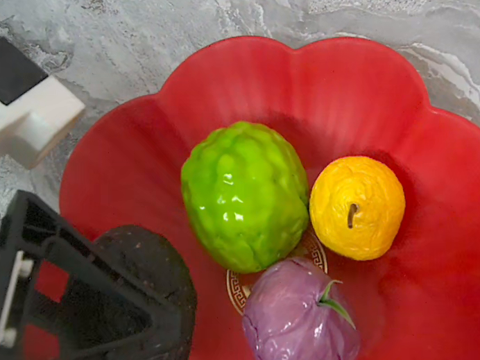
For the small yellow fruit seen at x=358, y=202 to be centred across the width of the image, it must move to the left.
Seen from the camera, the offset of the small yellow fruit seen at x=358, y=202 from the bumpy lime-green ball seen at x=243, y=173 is 5.4 cm right, 1.3 cm down and 0.5 cm back.
